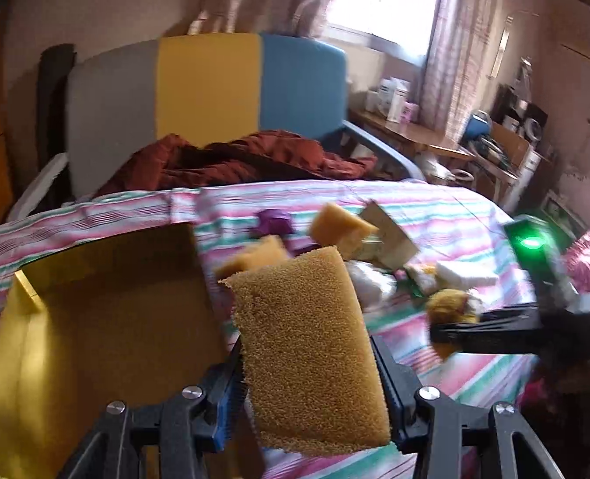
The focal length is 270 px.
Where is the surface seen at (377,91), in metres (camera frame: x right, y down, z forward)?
(0.462, -0.878, 1.349)

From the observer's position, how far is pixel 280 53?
2.832 ft

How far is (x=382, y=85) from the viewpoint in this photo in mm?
1249

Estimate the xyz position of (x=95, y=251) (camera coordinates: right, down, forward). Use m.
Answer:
(-0.254, 0.008, 0.274)

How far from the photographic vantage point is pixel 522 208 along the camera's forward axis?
1.966m

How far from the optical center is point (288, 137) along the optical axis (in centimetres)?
67.4

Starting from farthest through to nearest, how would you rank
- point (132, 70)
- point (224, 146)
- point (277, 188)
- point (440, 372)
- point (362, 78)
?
point (362, 78)
point (132, 70)
point (224, 146)
point (277, 188)
point (440, 372)

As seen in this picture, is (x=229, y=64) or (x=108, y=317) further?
(x=229, y=64)

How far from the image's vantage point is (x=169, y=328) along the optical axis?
0.838ft

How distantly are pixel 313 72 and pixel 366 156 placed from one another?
68.3 centimetres

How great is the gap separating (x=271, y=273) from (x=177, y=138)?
64.2cm

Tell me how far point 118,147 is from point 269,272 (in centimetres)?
101.7

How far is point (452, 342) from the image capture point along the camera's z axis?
20.1cm

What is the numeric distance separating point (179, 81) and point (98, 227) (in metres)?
0.690

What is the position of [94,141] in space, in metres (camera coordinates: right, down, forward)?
(-0.744, -0.387, 0.746)

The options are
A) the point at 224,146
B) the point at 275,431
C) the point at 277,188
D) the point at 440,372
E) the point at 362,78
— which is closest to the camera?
the point at 275,431

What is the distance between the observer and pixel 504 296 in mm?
363

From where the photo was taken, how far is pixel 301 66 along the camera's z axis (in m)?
0.916

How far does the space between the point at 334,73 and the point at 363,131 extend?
0.288 m

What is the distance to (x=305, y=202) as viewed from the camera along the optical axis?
0.492 meters

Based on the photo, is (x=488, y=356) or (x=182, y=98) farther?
(x=182, y=98)

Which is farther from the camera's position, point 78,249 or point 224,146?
point 224,146

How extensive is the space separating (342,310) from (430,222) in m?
0.509
